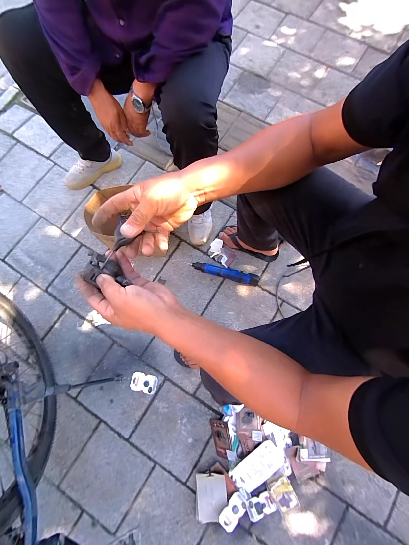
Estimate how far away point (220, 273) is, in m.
0.876
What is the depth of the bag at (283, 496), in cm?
71.3
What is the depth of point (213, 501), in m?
0.700
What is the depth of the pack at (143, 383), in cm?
82.6
